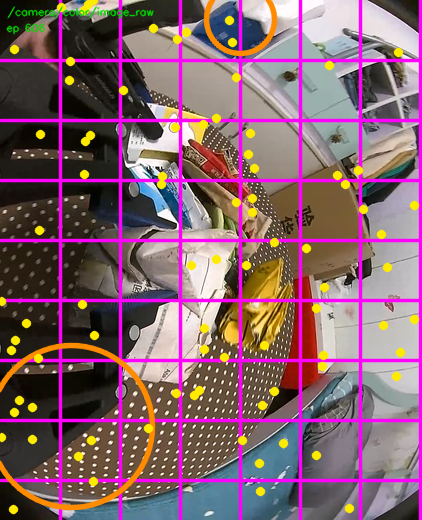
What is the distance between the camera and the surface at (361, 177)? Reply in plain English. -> Maybe 34.2 inches.
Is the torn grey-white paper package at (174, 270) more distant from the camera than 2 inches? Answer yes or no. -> Yes.
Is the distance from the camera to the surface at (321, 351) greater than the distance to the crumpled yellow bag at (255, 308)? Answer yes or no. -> Yes.
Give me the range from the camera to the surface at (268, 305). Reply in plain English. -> Depth: 7.2 inches.
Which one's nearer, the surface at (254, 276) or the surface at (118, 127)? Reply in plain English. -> The surface at (118, 127) is closer to the camera.
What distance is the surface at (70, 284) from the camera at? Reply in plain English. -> Roughly 4.9 inches from the viewpoint.
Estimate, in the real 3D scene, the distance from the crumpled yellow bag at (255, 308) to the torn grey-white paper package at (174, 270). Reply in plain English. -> They're about 3.9 inches apart.
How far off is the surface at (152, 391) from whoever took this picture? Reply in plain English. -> The depth is 5.7 inches.
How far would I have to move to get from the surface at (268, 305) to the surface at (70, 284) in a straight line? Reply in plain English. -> Estimated: 6.9 inches.
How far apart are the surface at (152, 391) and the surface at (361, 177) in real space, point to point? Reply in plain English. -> ~50.2 inches
